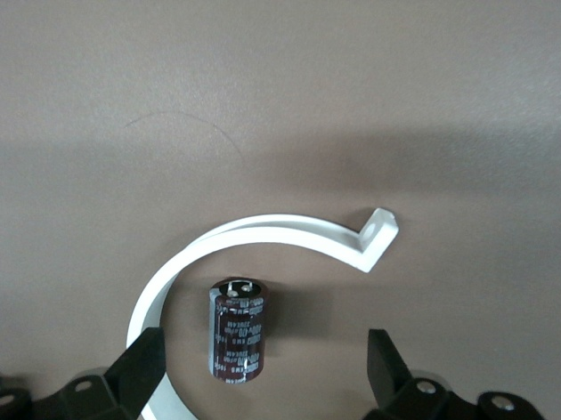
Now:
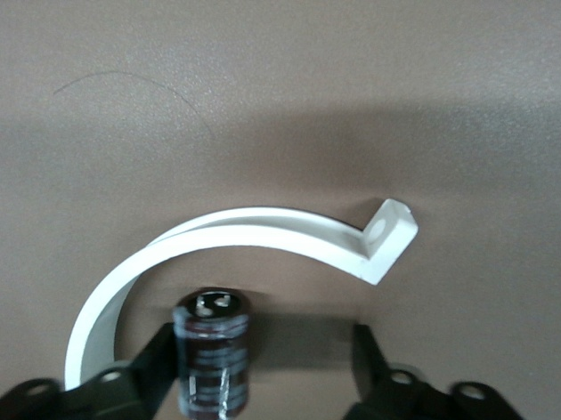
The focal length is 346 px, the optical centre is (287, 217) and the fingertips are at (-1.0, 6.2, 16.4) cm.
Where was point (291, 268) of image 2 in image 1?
[302, 261]
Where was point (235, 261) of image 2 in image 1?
[259, 256]
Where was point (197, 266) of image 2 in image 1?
[229, 260]
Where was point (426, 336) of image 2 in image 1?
[410, 316]
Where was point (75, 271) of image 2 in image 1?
[131, 265]
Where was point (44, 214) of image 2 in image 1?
[109, 219]
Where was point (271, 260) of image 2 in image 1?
[287, 254]
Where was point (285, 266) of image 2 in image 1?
[297, 259]
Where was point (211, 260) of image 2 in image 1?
[240, 255]
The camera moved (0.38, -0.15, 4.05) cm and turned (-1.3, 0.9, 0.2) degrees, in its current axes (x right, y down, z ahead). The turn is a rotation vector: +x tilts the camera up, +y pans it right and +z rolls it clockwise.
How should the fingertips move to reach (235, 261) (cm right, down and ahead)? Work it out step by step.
In image 1: (259, 256)
Lens distortion: small
With the camera's turn undone = (259, 256) rotated by (1.3, -0.9, -0.2) degrees = (254, 248)
Shift in x = 254 - 235 = 19 px
Pixels from centre = 254 - 287 = -33 px
Depth = (focal length × move right - pixels from centre × move ahead) / shift = (346 × 0.38 - (-33) × 4.05) / 19 = (131.48 - (-133.65)) / 19 = 265.13 / 19 = 14.0 cm
Right of the camera = (x - centre x) × depth / focal length = (235 - 287) × 14.0 / 346 = -2.1 cm
Down from the camera = (y - centre y) × depth / focal length = (261 - 217) × 14.0 / 346 = 1.8 cm
From the fingertips = (right, down, depth) - fingertips = (-2.1, 1.8, 14.0) - (-1.0, 6.2, 16.4) = (-1.1, -4.4, -2.4) cm
If I closed now, would that point be between the fingertips? no
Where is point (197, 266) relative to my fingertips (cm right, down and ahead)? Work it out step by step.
In image 1: (229, 260)
Lens distortion: small
With the camera's turn undone = (229, 260) rotated by (1.3, -0.9, -0.2) degrees = (224, 252)
Shift in x = 224 - 197 = 27 px
Pixels from centre = 224 - 287 = -63 px
Depth = (focal length × move right - pixels from centre × move ahead) / shift = (346 × 0.38 - (-63) × 4.05) / 27 = (131.48 - (-255.15)) / 27 = 386.63 / 27 = 14.3 cm
Right of the camera = (x - centre x) × depth / focal length = (197 - 287) × 14.3 / 346 = -3.7 cm
Down from the camera = (y - centre y) × depth / focal length = (266 - 217) × 14.3 / 346 = 2.0 cm
From the fingertips = (right, down, depth) - fingertips = (-3.7, 2.0, 14.3) - (-1.0, 6.2, 16.4) = (-2.7, -4.2, -2.1) cm
If I closed now, would that point be between the fingertips? no
